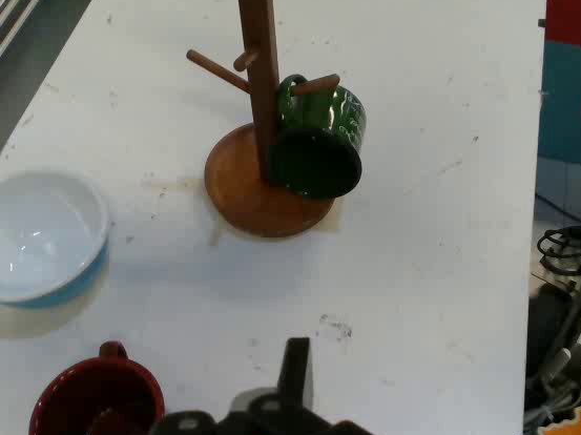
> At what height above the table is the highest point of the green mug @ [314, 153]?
0.142 m
